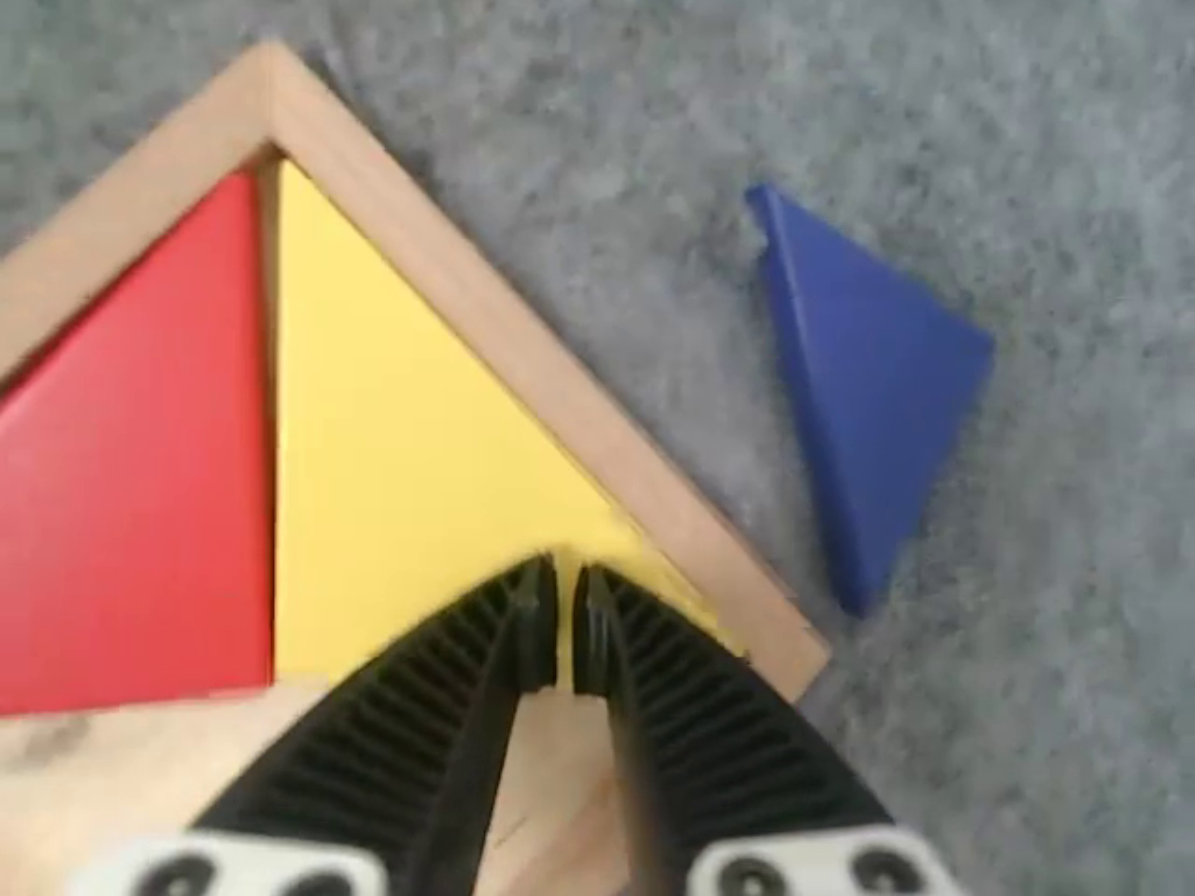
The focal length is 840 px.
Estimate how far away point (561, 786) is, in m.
0.133
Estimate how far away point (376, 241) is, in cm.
11.6
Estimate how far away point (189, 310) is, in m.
0.111
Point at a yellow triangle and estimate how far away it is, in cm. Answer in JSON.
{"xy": [421, 448], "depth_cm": 12.1}
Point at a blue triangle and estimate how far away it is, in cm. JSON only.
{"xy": [871, 392], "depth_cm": 13.1}
